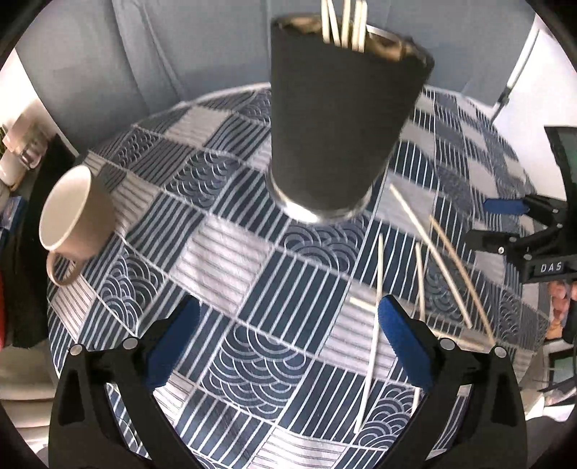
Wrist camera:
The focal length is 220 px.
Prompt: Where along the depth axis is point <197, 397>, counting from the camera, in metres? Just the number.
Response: 0.145

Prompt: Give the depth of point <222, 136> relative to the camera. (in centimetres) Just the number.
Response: 26.4

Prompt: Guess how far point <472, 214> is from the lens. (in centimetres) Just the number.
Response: 23.4

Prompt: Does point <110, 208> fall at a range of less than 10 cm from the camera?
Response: no

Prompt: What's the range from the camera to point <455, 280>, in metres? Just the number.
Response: 0.197

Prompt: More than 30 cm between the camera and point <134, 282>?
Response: no

